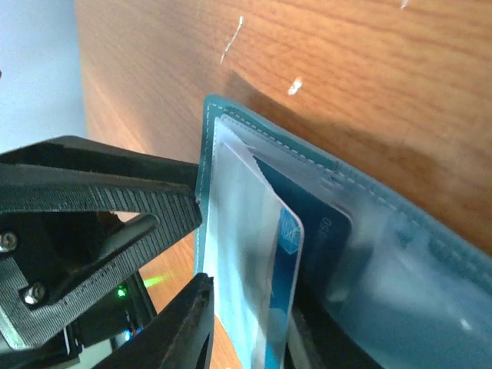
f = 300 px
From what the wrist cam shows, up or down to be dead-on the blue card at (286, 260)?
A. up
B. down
A
